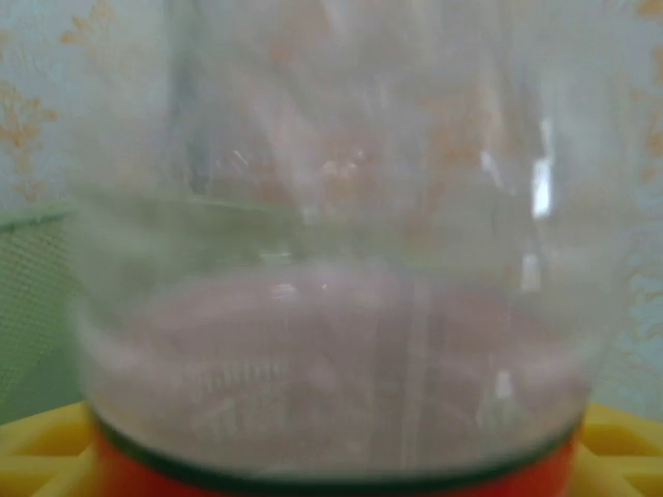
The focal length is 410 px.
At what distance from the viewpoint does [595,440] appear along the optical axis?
7.1 cm

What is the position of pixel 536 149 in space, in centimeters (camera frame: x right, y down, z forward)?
(8.2, -3.9, 16.5)

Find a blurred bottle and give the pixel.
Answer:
(332, 259)

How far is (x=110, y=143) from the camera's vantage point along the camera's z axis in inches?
14.79

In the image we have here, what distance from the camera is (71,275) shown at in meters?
0.179

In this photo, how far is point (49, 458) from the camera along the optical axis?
5.9cm

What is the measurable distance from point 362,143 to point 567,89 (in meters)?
0.115

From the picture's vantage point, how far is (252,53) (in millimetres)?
307

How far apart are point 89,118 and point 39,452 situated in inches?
14.27

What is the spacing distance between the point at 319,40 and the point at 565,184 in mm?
169

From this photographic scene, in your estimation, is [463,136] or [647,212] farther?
[463,136]

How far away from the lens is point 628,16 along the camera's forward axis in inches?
5.26

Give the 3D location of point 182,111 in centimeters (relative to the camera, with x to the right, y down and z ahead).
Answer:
(-14.2, -12.5, 37.5)

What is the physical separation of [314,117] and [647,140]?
0.611 ft

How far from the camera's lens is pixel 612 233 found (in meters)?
0.150

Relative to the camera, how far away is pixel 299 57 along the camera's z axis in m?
0.266

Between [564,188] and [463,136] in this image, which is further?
[463,136]

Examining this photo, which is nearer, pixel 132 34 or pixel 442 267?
pixel 442 267
